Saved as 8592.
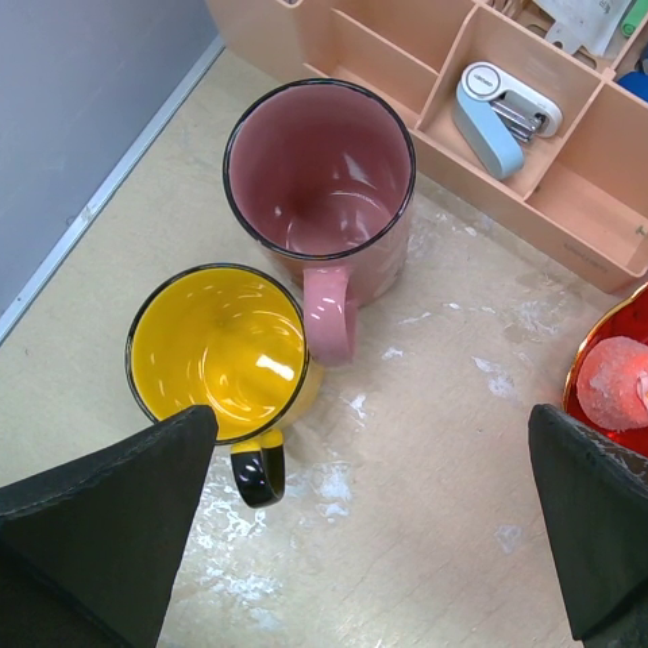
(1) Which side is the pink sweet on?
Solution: right
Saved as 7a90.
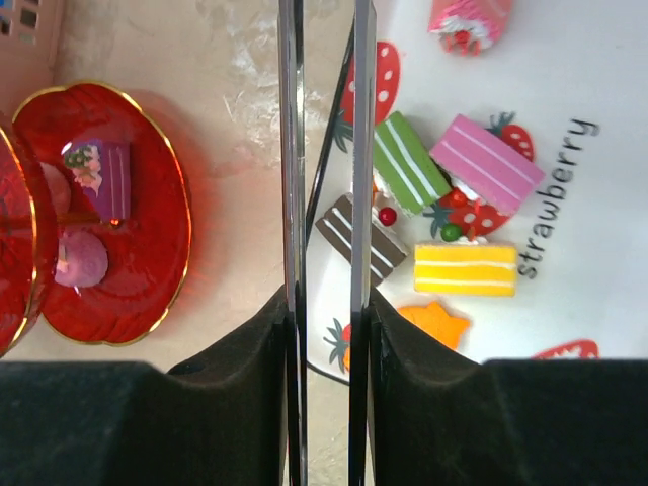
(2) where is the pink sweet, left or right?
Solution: right
